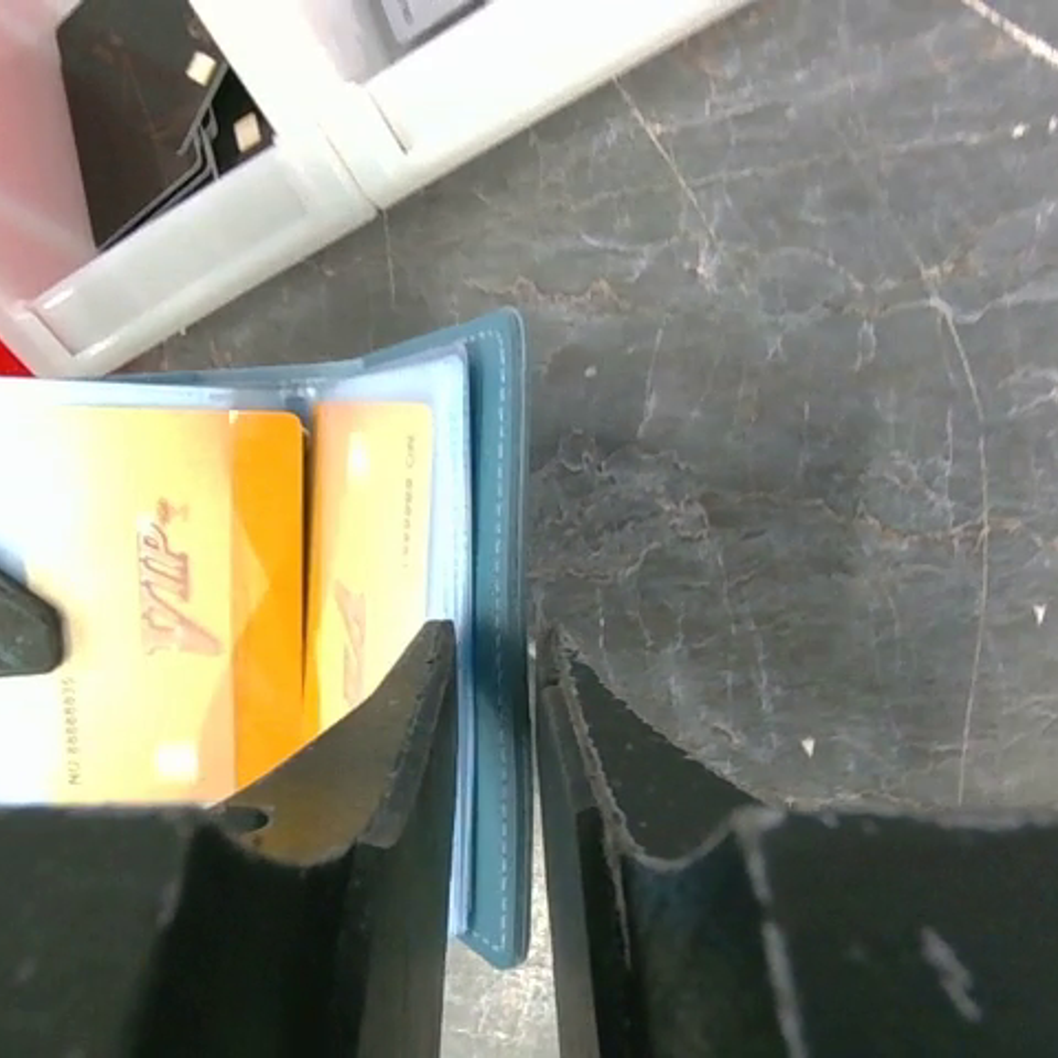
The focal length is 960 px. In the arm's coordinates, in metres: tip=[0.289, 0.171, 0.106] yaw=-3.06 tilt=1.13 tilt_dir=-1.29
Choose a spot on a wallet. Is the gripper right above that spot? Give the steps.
Wallet: at (474, 347)
Going straight down, the gripper lands at: (496, 639)
Offset right in the picture ≈ 0.002 m
Offset up in the picture ≈ 0.044 m
Picture right, in the arm's axes = (cos(yaw), sin(yaw)) = (cos(-3.06), sin(-3.06)) = (-0.997, -0.082)
Picture up, in the arm's axes = (-sin(yaw), cos(yaw)) = (0.082, -0.997)
Move = offset right × picture right + offset up × picture up = 0.002 × (-0.997, -0.082) + 0.044 × (0.082, -0.997) = (0.002, -0.044) m
Goal = tip + move = (0.289, 0.171) + (0.002, -0.044) = (0.291, 0.127) m
Length of the move = √(0.002² + (-0.044)²) = 0.044 m
Lined up (within 0.02 m)? 0.044 ≥ 0.02, so no
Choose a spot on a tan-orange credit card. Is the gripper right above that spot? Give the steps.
Tan-orange credit card: at (371, 441)
Going straight down, the gripper lands at: (496, 639)
Offset right in the picture ≈ -0.025 m
Offset up in the picture ≈ 0.036 m
Picture right, in the arm's axes = (cos(yaw), sin(yaw)) = (cos(-3.06), sin(-3.06)) = (-0.997, -0.082)
Picture up, in the arm's axes = (-sin(yaw), cos(yaw)) = (0.082, -0.997)
Move = offset right × picture right + offset up × picture up = -0.025 × (-0.997, -0.082) + 0.036 × (0.082, -0.997) = (0.028, -0.034) m
Goal = tip + move = (0.289, 0.171) + (0.028, -0.034) = (0.317, 0.137) m
Length of the move = √(0.028² + (-0.034)²) = 0.044 m
Lined up (within 0.02 m)? 0.044 ≥ 0.02, so no
